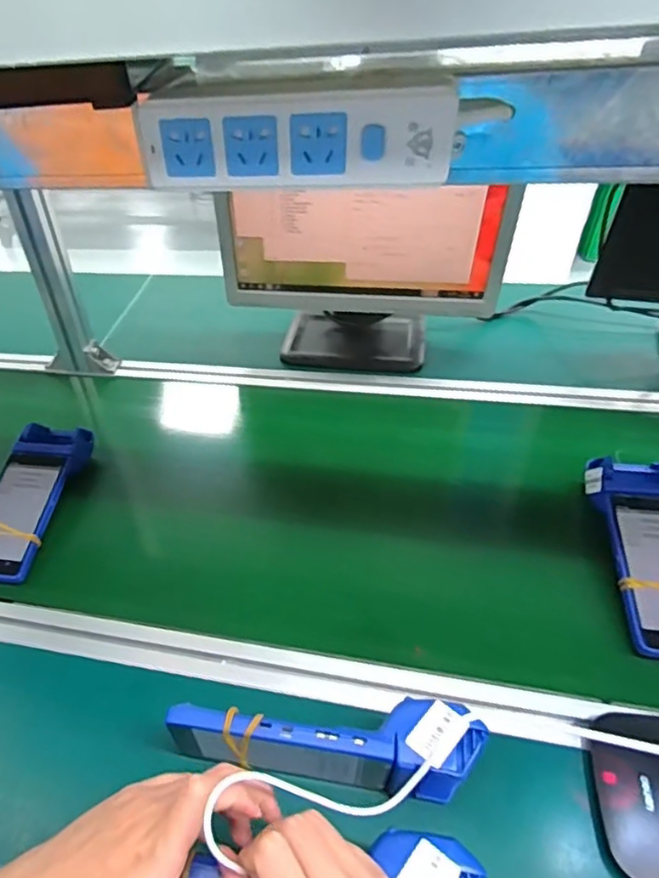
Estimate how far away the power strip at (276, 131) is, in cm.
36.7
